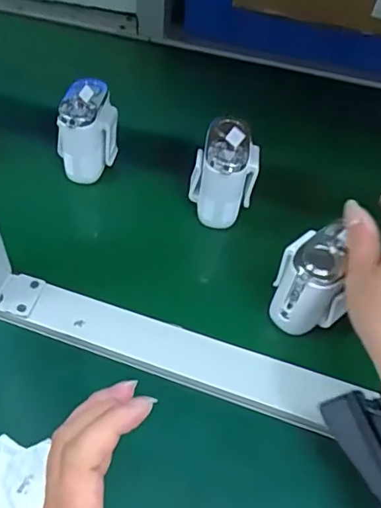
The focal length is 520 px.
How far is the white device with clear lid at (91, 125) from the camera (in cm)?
51.2
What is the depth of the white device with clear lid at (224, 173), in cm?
46.9
